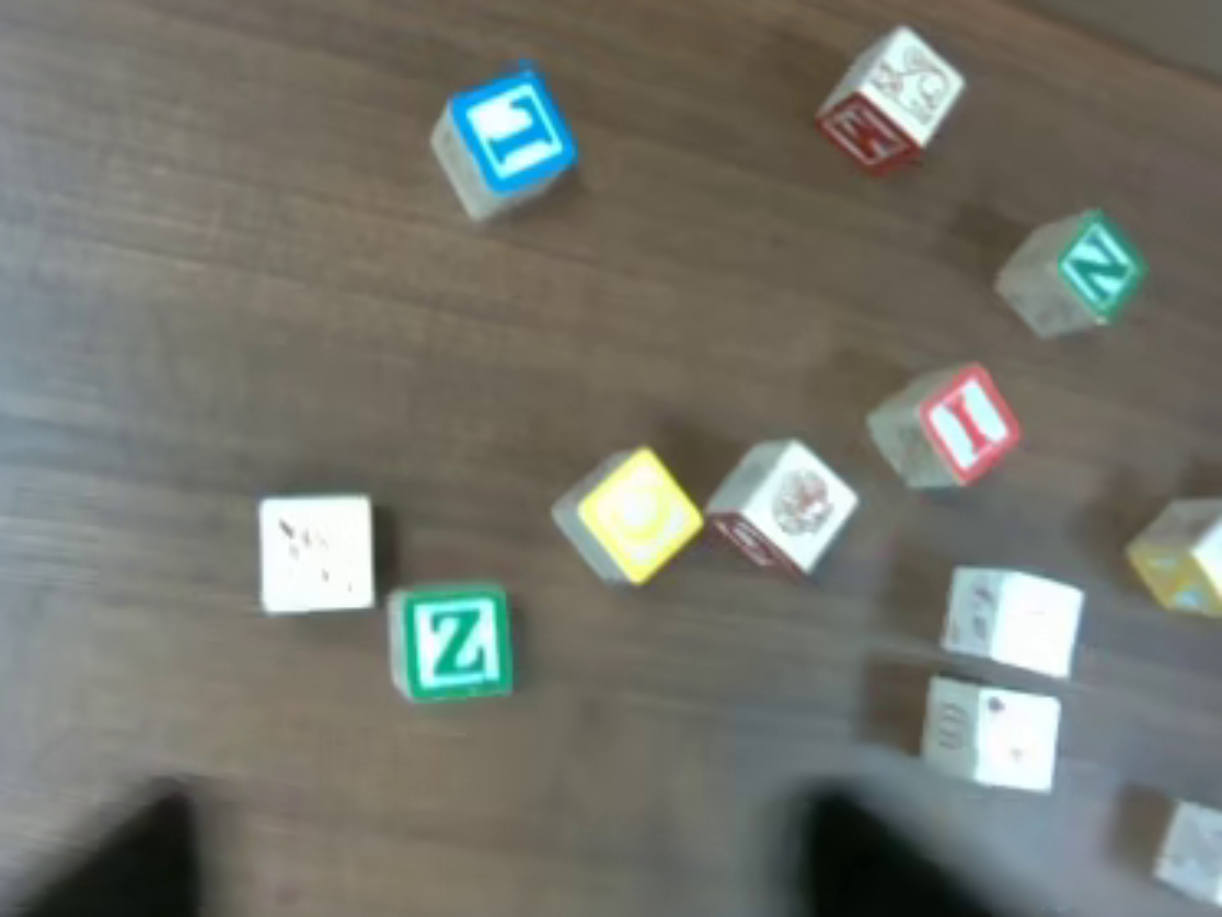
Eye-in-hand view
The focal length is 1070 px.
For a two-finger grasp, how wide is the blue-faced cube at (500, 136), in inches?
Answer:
About 1.6 in
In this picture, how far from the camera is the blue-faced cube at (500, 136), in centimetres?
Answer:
About 31.4 cm
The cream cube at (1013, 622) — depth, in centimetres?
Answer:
About 34.6 cm
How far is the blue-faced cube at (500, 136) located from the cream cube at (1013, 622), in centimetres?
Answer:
About 22.5 cm
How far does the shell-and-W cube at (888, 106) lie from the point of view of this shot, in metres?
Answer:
About 0.348 m
